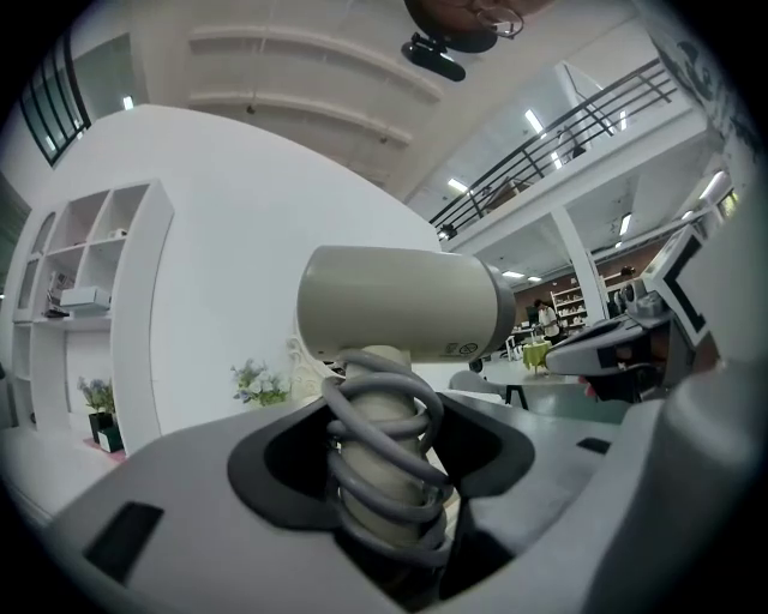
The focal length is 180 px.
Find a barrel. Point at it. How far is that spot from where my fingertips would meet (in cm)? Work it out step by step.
Where the fingertips would meet: pixel (396, 389), depth ≈ 11.0 cm
Barrel: pixel (401, 304), depth ≈ 9.4 cm
Ahead = object depth − fingertip depth = 9.4 − 11.0 = -1.6 cm
Right of the fingertips ≈ 0.1 cm
Down from the fingertips ≈ -5.5 cm
Straight-line distance = √(ahead² + right² + down²) = √((-1.6)² + 0.1² + (-5.5)²) = 5.7 cm
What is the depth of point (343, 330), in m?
0.10
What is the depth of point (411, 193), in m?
4.55
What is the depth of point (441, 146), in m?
3.35
